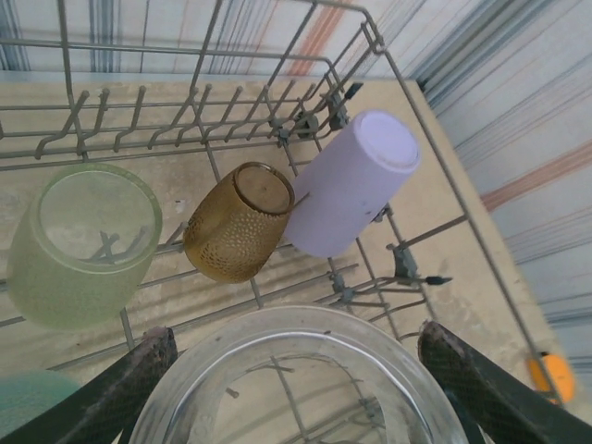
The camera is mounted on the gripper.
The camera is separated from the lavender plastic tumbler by 27.2cm.
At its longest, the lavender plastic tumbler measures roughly 14.3cm.
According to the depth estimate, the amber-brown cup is 25.5cm from the camera.
